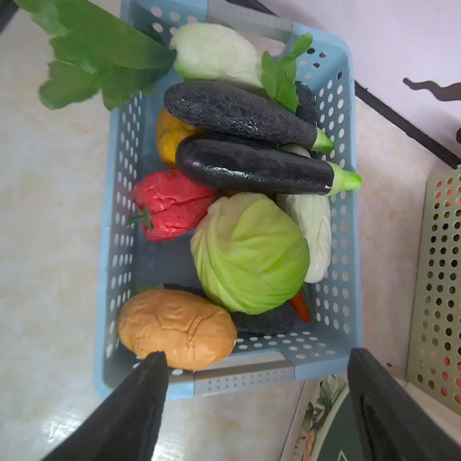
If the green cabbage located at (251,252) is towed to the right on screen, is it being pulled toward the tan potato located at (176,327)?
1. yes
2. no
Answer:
2. no
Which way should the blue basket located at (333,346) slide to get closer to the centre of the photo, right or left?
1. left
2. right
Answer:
1. left
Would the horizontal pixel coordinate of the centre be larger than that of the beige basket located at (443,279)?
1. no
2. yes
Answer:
1. no
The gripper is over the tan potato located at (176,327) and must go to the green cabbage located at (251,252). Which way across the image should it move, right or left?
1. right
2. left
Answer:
1. right
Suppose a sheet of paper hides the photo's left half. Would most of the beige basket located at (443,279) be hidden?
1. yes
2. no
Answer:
2. no
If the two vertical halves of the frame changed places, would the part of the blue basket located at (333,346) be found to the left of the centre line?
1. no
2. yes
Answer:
2. yes
